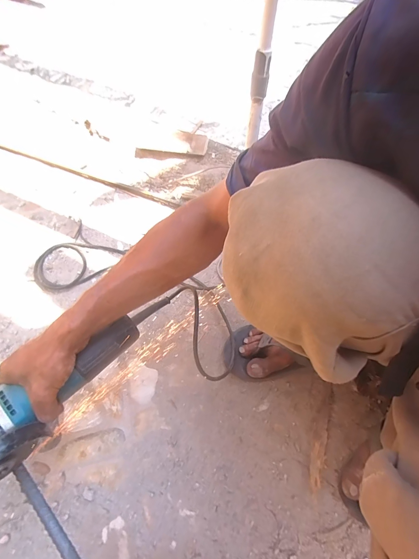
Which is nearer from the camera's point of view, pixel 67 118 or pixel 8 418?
pixel 8 418

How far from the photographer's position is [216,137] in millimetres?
774

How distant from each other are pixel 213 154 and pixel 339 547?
32.53 inches

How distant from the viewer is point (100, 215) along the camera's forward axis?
0.708 m

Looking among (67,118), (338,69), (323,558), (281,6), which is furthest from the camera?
(281,6)

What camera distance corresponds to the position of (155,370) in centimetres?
52.0

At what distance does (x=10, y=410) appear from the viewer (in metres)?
0.330

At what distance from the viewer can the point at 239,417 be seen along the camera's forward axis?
0.484 m

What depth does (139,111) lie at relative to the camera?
828mm

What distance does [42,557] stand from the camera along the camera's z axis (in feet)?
1.259

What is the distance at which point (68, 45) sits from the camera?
3.883 ft

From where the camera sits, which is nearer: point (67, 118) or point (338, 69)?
point (338, 69)

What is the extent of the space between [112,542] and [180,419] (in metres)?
0.181

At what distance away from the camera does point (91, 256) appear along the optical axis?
0.646 metres

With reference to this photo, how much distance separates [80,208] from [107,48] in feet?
3.170

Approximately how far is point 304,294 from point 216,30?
1398mm

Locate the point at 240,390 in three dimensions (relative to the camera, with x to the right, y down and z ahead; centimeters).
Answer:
(5.6, 20.4, 50.5)

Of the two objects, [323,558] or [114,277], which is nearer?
[114,277]

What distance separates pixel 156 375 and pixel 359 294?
0.451 metres

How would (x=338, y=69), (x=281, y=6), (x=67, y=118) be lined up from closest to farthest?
(x=338, y=69) < (x=67, y=118) < (x=281, y=6)

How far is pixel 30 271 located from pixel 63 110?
55.0 cm

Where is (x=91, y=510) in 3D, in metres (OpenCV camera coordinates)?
(-0.177, 0.344, 0.412)

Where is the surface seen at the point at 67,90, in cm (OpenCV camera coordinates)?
(-44.5, -59.0, 86.4)
